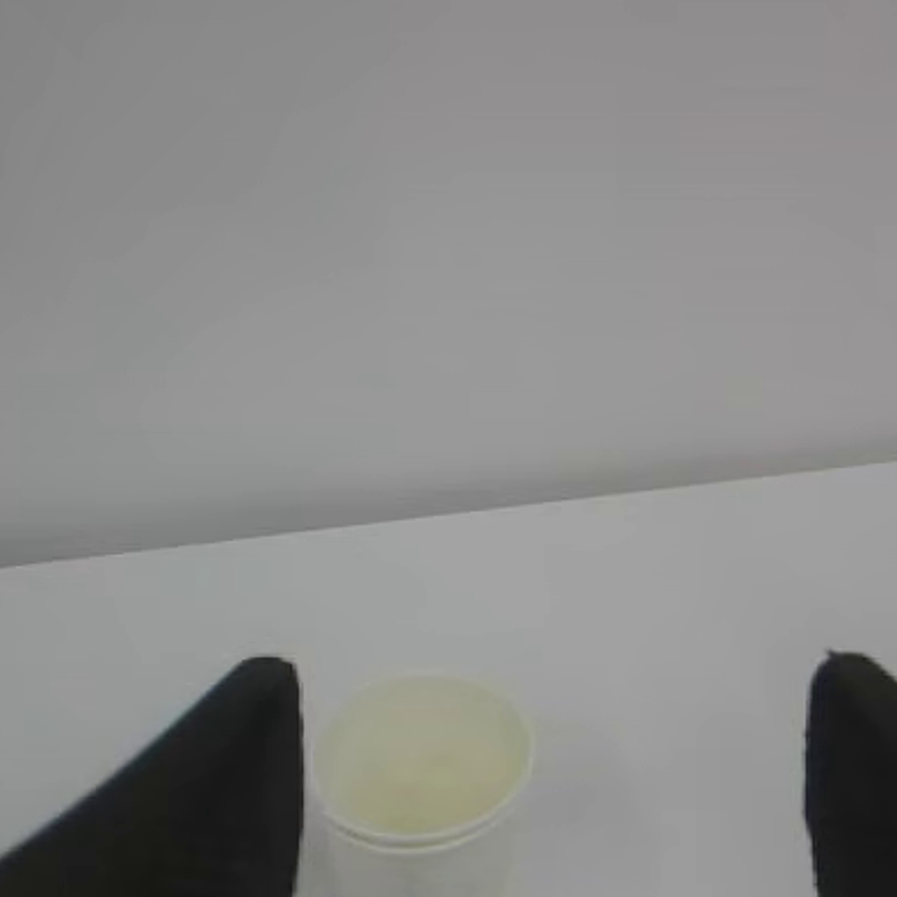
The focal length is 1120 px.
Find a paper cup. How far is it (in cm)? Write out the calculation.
Location: (421, 765)
Edge pixels: (324, 813), (512, 851)
Size in pixels = √((512 - 324)² + (851 - 813)²) = 192 px
Real size ≈ 6.0 cm
Depth = focal length × real size / size in pixels = 1120 × 6.0 / 192 = 35.0 cm
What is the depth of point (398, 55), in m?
0.50
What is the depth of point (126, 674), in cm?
49.8
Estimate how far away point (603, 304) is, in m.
0.59
